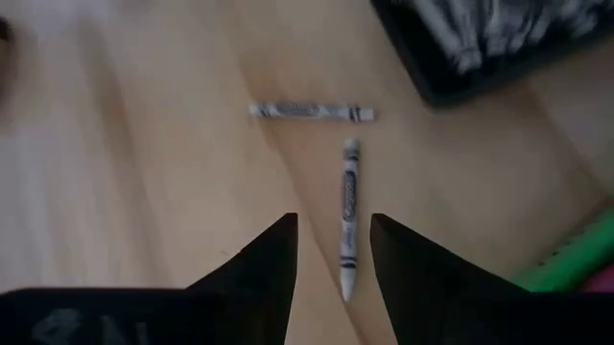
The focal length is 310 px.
(1) Consider the white crayon at column 284, row 109. Is the black tray at column 446, row 89 to its right or its left in the image? Format: JSON
Solution: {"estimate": "right"}
(2) To reach where the black tray at column 446, row 89 sits, must the white crayon at column 284, row 109 move closer to the camera or farther from the camera? Format: JSON
Solution: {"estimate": "closer"}
